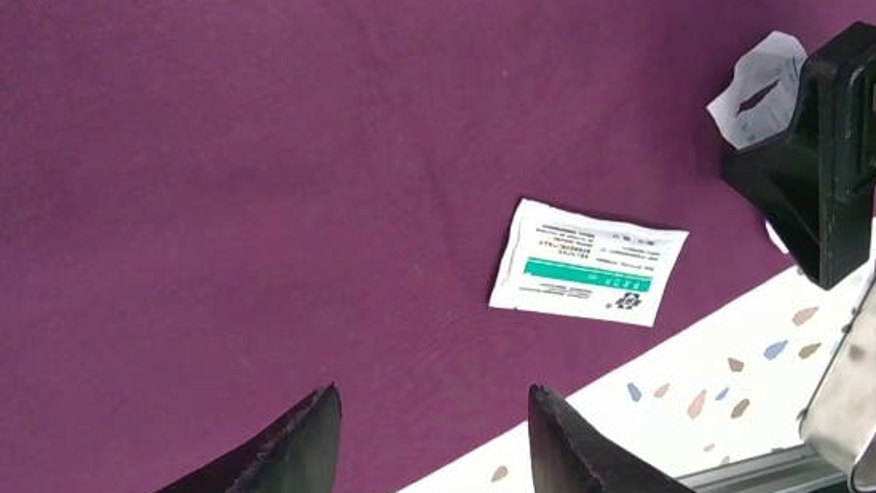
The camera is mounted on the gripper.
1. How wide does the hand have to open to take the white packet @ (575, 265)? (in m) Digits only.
0.045
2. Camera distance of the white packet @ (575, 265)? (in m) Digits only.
0.270
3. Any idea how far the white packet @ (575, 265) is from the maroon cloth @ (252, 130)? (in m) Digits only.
0.141
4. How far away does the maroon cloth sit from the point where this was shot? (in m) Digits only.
0.200
